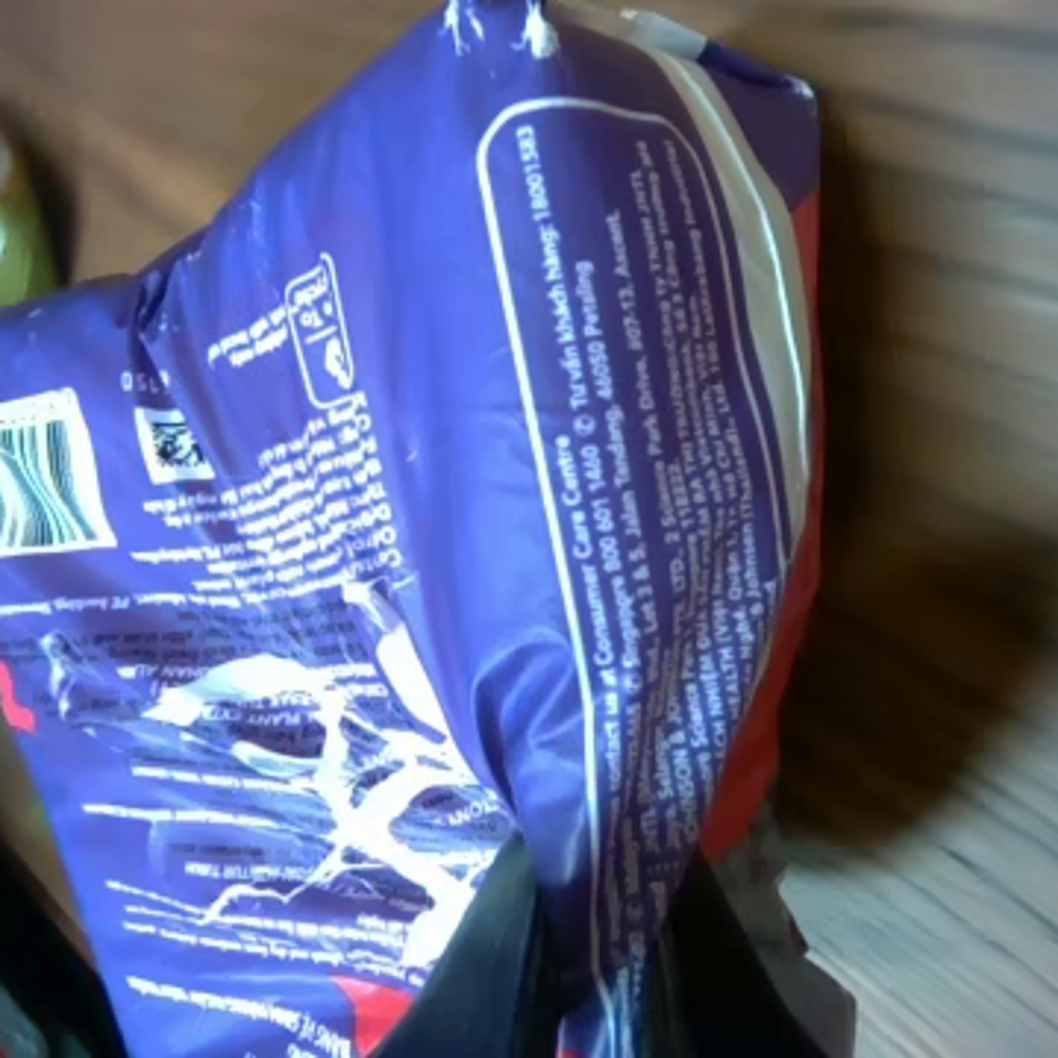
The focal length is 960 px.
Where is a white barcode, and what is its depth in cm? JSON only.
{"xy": [10, 451], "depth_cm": 11.5}
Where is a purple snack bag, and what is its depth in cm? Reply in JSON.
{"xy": [368, 471], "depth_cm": 9.2}
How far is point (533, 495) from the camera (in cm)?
7.5
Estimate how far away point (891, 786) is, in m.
0.128
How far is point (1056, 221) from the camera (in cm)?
9.5
